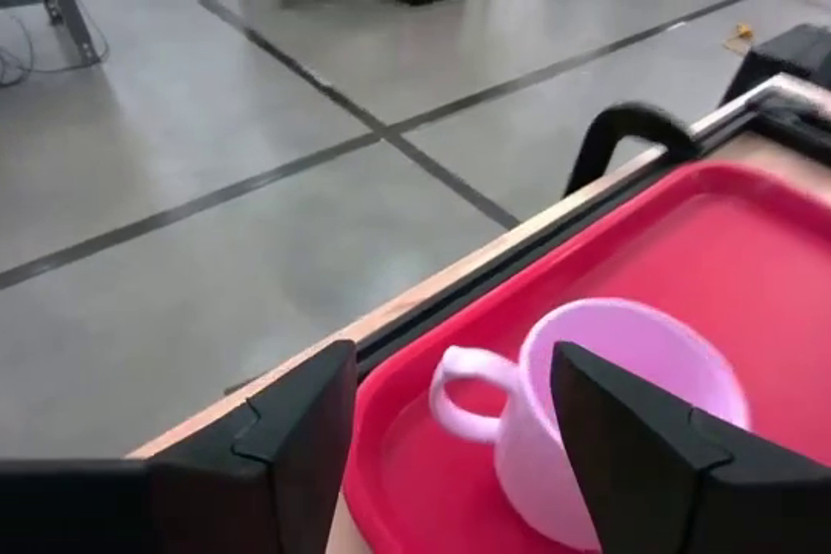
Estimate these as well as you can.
Would pulling the red tray at column 770, row 270 to the left bring it closer to the centre of the photo?
A: yes
B: no
A
If the camera rolled a half turn around its lens axis, which side of the image would the mug at column 625, row 331 be on, right or left?
A: left
B: right
A
